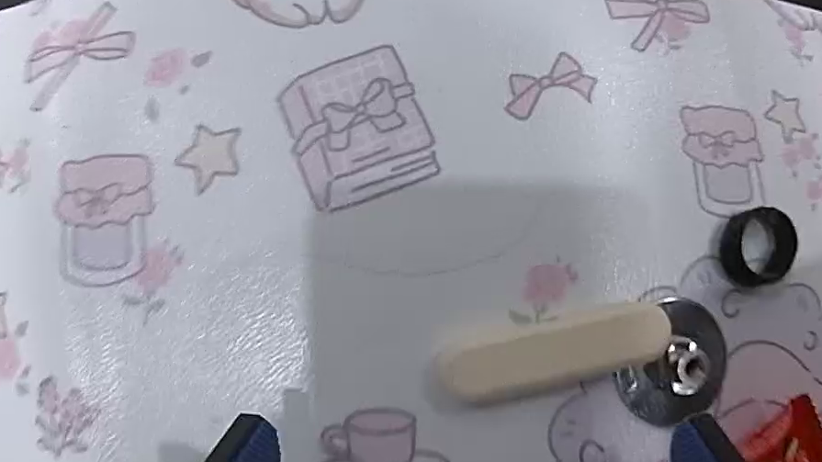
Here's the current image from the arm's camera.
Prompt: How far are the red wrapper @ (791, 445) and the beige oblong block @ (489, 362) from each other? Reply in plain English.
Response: Looks like 3.6 inches.

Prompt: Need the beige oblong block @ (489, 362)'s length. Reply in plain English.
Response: It's about 2.4 inches long.

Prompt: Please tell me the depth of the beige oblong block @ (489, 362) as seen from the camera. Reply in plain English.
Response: Maybe 5.3 inches.

